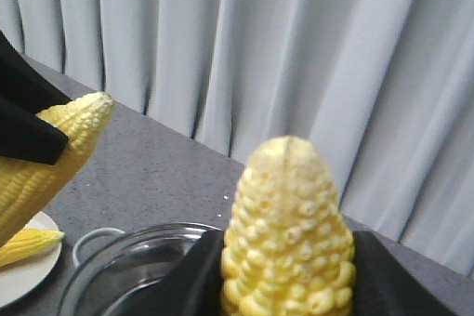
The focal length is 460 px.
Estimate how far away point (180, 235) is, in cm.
58.6
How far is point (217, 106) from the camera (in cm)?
85.6
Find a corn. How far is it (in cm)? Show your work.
Location: (288, 250)
Edge pixels: (221, 262), (350, 262)
Span in the image = 350 - 221 = 129 px
Physical span ≈ 3.0 cm
Distance = focal length · physical span / span in the image = 460 · 3.0 / 129 = 10.7 cm
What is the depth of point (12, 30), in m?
1.07
